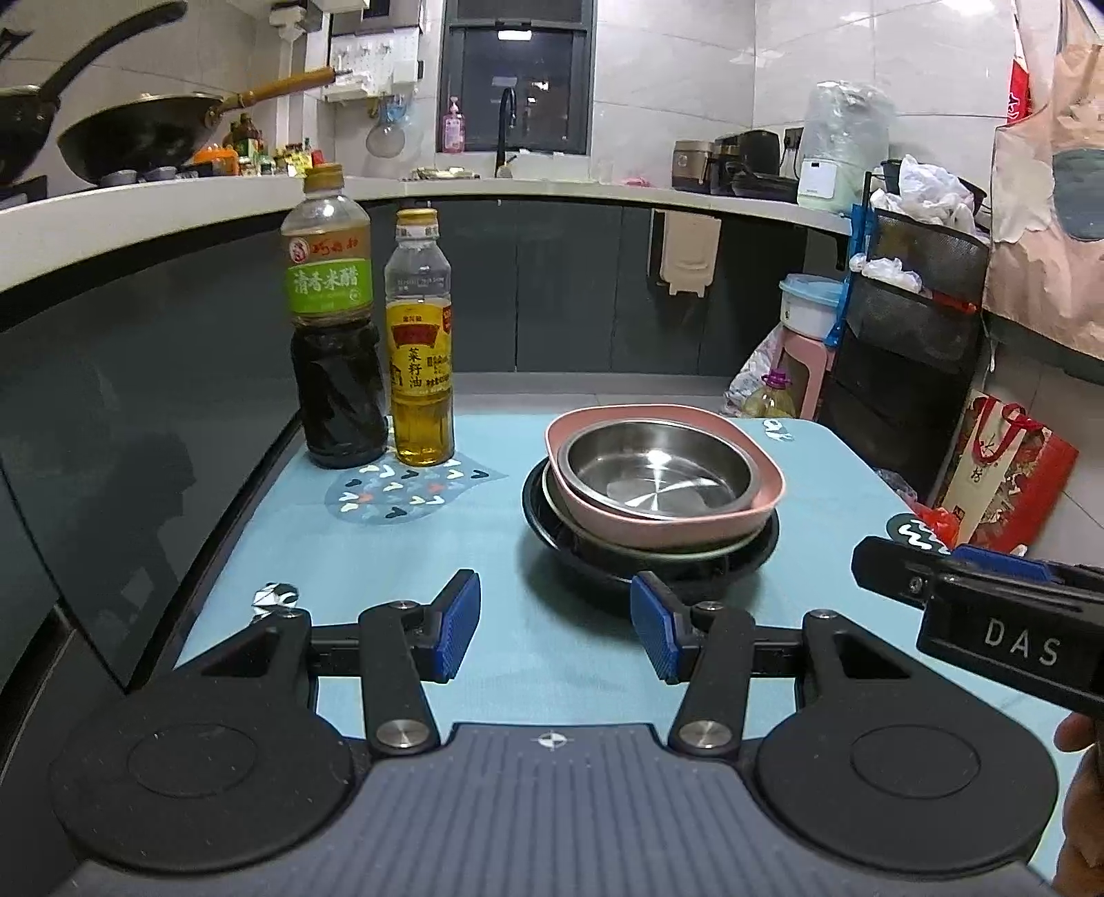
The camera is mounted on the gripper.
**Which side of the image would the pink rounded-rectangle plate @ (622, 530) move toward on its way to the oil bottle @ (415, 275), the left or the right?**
Left

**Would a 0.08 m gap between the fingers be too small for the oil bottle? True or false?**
False

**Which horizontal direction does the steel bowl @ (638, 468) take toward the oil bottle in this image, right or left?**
Left

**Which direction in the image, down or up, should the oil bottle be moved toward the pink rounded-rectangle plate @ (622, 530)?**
Down

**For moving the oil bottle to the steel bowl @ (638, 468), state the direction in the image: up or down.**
Down

